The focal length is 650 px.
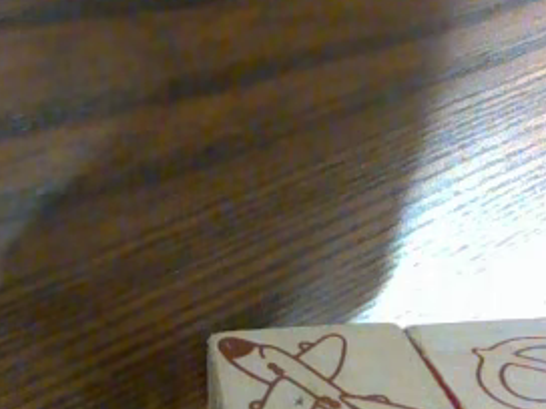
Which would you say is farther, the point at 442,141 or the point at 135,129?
the point at 442,141

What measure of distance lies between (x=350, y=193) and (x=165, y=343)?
0.040m

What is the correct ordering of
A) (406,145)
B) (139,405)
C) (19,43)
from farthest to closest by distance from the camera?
(406,145) > (139,405) > (19,43)

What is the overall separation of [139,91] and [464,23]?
64 mm

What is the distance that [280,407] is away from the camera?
83 mm

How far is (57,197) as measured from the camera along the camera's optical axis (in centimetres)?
8.0

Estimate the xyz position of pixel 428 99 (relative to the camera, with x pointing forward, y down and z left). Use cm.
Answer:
(12.0, -1.8, -2.6)

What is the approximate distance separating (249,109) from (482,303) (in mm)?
82

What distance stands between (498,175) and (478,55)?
0.027 m

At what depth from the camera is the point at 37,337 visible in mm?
83

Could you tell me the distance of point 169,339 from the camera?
0.098 m

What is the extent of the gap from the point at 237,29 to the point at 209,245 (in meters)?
0.031

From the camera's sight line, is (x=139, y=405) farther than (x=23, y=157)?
Yes

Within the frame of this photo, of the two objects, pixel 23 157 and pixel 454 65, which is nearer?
pixel 23 157

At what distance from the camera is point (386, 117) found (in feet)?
0.375

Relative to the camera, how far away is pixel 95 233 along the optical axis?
8.5 centimetres

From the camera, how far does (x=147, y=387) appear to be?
0.098m

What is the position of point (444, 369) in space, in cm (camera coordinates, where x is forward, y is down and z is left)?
(9.4, 2.3, -2.3)

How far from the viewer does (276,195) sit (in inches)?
4.07

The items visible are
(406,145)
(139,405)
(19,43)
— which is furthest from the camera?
(406,145)

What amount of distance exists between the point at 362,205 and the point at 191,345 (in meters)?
0.039

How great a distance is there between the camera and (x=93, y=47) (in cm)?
7.8

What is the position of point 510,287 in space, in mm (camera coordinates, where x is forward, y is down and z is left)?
(156, 19, -53)
